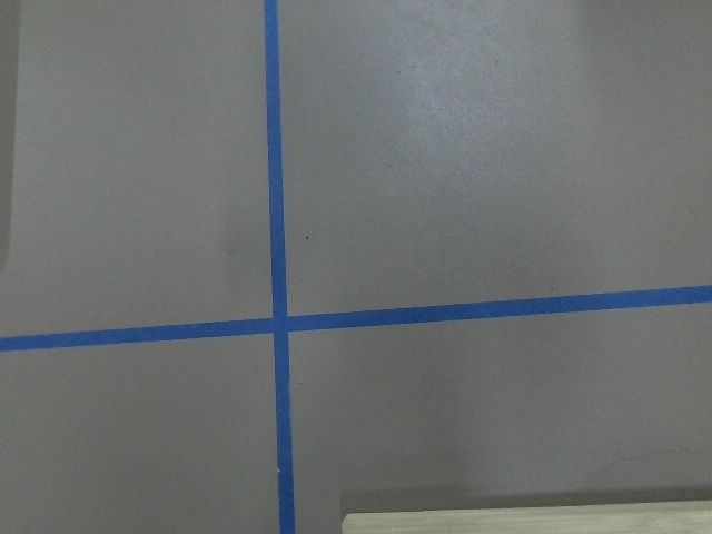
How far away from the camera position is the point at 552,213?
0.328 metres

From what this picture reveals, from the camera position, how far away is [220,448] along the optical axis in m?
0.336

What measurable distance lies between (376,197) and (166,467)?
227 mm

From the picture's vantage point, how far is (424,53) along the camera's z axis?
356 mm

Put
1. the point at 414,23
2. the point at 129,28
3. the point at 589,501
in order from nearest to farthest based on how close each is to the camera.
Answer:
1. the point at 589,501
2. the point at 414,23
3. the point at 129,28

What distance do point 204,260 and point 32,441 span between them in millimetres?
172

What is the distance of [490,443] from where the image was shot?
314mm

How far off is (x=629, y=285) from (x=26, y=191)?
0.426 metres

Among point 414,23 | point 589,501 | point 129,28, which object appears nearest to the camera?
point 589,501

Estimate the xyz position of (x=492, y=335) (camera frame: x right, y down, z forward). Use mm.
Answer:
(85, 44, 323)

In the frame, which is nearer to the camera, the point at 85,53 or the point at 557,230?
the point at 557,230

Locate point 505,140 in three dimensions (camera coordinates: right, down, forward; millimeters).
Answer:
(98, -82, 339)

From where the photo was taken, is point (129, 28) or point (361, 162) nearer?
point (361, 162)

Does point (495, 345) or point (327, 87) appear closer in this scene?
point (495, 345)

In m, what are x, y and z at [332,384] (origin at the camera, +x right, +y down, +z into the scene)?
(-0.016, 0.077, 0.332)

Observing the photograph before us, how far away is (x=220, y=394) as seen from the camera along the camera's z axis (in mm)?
342

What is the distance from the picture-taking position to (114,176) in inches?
14.82

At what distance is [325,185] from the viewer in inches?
13.88

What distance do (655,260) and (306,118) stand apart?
24.5cm

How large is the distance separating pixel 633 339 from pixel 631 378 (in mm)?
23

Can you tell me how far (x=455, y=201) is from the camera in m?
0.338

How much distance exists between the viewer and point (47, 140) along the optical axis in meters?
0.389

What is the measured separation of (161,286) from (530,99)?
280 millimetres
